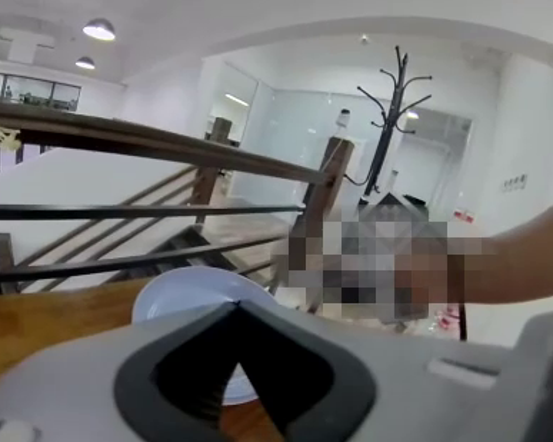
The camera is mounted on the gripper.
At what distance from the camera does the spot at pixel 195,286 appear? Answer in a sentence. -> From the lens, the spot at pixel 195,286 is about 397mm away.
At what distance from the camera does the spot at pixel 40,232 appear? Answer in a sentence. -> From the lens, the spot at pixel 40,232 is about 1171mm away.
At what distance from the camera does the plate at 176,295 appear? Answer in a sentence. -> From the lens, the plate at 176,295 is about 363mm away.
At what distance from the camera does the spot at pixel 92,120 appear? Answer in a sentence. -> From the lens, the spot at pixel 92,120 is about 323mm away.
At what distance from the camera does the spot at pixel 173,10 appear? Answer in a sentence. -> From the lens, the spot at pixel 173,10 is about 2343mm away.
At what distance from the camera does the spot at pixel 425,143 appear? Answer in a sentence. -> From the lens, the spot at pixel 425,143 is about 4387mm away.
